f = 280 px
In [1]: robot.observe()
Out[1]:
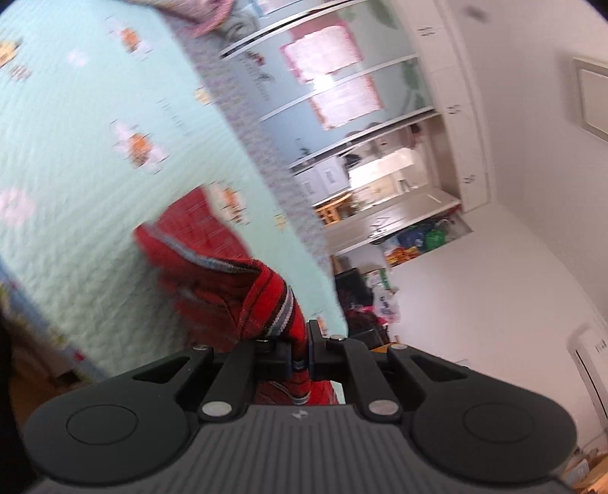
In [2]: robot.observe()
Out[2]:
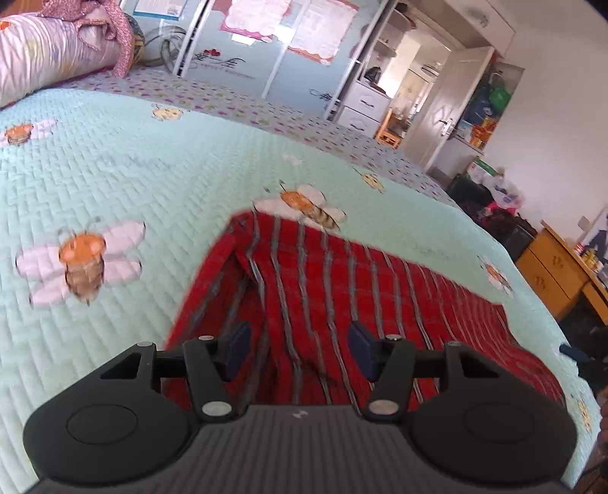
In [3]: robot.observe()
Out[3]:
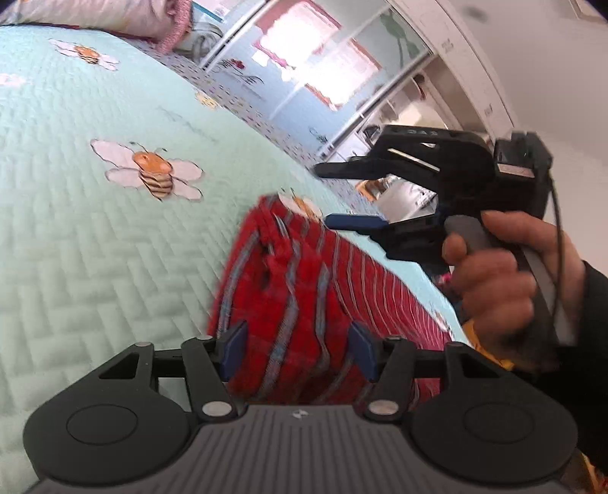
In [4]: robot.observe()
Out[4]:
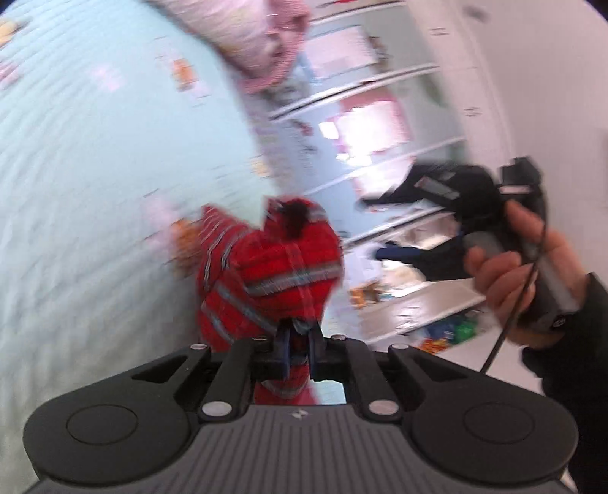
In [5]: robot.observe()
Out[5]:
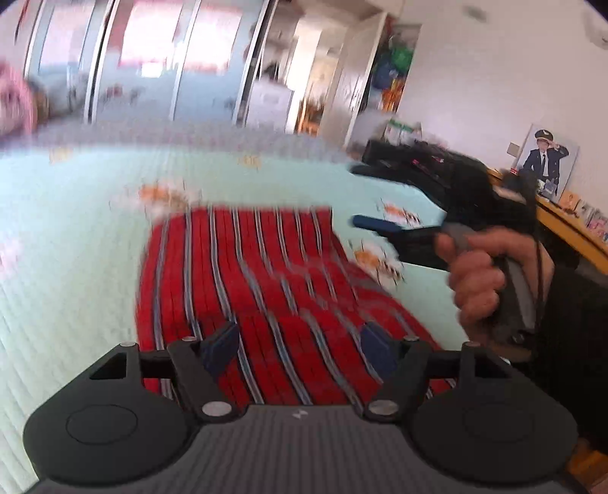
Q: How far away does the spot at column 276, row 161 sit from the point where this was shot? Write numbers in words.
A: eighty-two centimetres
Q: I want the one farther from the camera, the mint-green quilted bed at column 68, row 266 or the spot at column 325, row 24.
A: the spot at column 325, row 24
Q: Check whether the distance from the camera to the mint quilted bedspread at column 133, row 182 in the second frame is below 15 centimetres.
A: no
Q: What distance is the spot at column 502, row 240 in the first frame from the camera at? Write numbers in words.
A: two hundred thirty-two centimetres
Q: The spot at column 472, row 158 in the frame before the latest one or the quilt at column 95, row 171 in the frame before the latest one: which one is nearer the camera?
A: the quilt at column 95, row 171 in the frame before the latest one
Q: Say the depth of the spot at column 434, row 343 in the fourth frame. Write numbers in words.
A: two hundred fifty-six centimetres
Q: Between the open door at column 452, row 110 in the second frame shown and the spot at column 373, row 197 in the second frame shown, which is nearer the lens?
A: the spot at column 373, row 197 in the second frame shown
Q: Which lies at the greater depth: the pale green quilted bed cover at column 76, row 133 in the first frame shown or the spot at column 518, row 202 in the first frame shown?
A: the spot at column 518, row 202 in the first frame shown
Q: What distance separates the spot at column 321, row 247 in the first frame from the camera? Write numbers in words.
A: one hundred sixty-five centimetres
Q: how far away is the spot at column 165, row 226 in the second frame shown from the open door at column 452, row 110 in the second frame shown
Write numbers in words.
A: two hundred seventy-three centimetres
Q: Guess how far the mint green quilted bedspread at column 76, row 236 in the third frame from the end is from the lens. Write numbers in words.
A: thirteen centimetres
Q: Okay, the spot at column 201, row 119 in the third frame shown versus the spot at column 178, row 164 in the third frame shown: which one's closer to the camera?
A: the spot at column 178, row 164 in the third frame shown
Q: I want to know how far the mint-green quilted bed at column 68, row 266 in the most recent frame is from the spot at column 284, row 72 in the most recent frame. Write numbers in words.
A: two hundred fifty-four centimetres
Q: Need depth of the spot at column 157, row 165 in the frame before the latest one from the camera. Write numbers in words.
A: thirty-one centimetres
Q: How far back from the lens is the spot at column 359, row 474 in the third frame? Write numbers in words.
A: four centimetres
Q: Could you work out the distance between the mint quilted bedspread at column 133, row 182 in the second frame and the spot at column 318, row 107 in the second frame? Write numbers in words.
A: two hundred nine centimetres
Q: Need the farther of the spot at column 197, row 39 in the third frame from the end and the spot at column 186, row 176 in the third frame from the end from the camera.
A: the spot at column 197, row 39 in the third frame from the end
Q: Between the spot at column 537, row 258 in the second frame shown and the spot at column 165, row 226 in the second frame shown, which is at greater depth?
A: the spot at column 537, row 258 in the second frame shown
